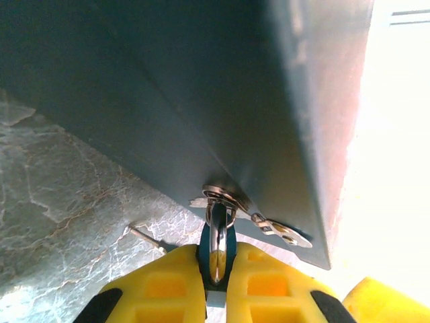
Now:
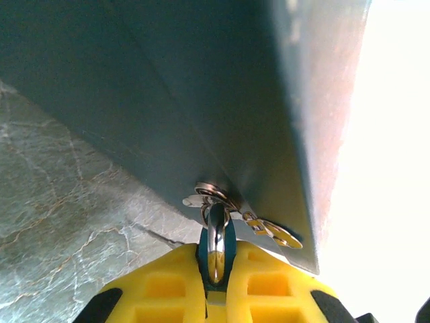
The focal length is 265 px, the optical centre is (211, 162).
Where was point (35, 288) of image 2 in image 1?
[77, 275]
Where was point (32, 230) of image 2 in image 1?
[79, 218]
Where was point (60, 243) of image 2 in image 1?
[100, 234]
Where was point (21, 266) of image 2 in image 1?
[69, 253]
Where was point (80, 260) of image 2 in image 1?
[115, 252]
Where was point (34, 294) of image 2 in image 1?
[76, 281]
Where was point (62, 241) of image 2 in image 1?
[101, 232]
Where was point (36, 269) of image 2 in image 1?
[80, 257]
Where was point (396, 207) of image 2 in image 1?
[398, 221]
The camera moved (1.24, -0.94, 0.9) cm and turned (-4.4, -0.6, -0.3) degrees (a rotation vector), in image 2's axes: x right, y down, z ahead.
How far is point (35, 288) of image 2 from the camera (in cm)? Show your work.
Match in image 1: (77, 275)
Lens distortion: small
Without the rotation = (77, 275) rotated by (4.4, 0.6, 0.3) degrees = (84, 250)
Disparity in x = 84 - 35 = 49 px
Pixels from centre = 84 - 211 = -127 px
Depth = (focal length · move right - pixels from centre · move ahead) / disparity = (265 · 1.24 - (-127) · 0.9) / 49 = (328.6 - (-114.3)) / 49 = 442.9 / 49 = 9.0 cm
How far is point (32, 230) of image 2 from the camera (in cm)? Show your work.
Match in image 1: (79, 218)
Lens distortion: small
Without the rotation = (79, 218) rotated by (4.4, 0.6, 0.3) degrees = (84, 196)
Disparity in x = 84 - 32 = 52 px
Pixels from centre = 84 - 211 = -127 px
Depth = (focal length · move right - pixels from centre · move ahead) / disparity = (265 · 1.24 - (-127) · 0.9) / 52 = (328.6 - (-114.3)) / 52 = 442.9 / 52 = 8.5 cm
